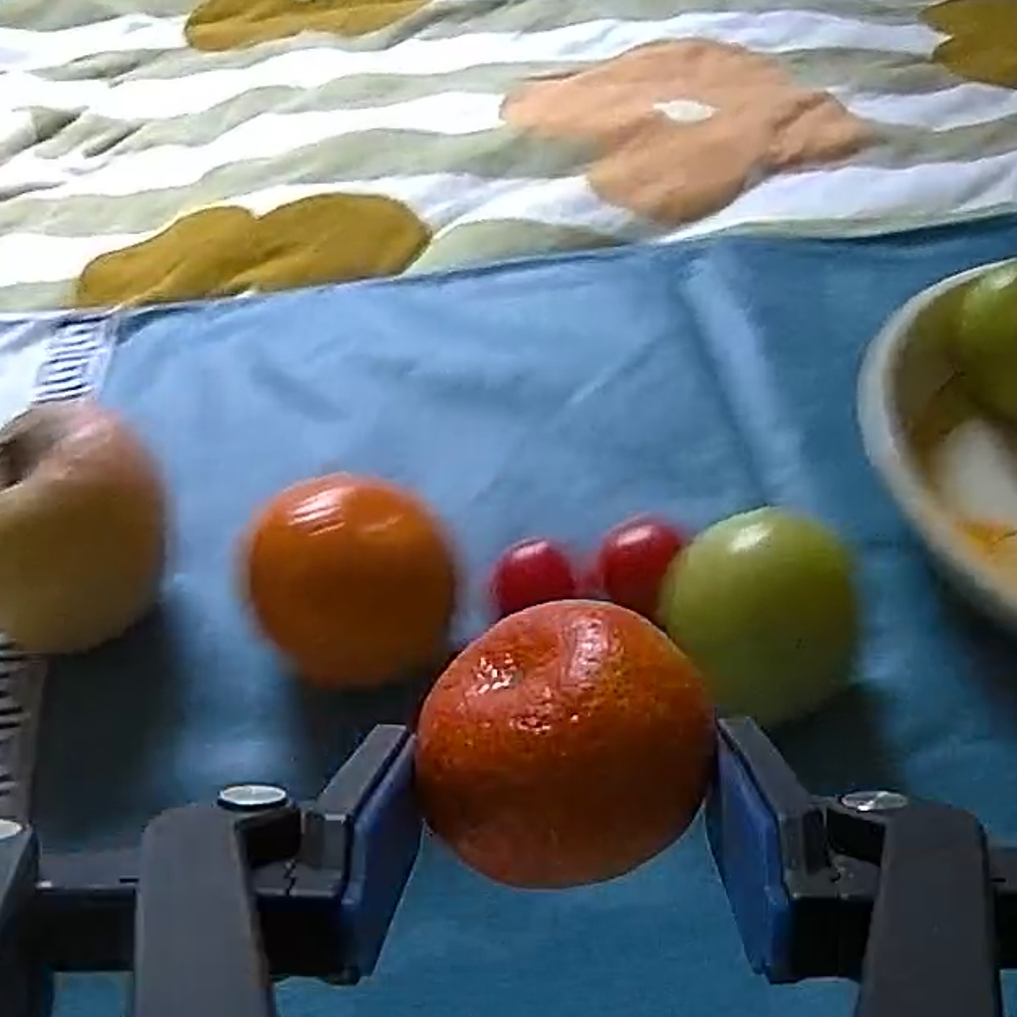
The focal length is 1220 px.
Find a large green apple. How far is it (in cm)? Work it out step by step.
Pixel: (754, 601)
Edges: (714, 526), (826, 699)
Size in pixels = √((826 - 714)² + (699 - 526)²) = 206 px
Actual size ≈ 5.4 cm
Distance from the camera = focal length · actual size / size in pixels = 1220 · 5.4 / 206 = 32.0 cm
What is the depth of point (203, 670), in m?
0.343
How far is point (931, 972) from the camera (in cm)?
7.7
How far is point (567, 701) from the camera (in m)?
0.137
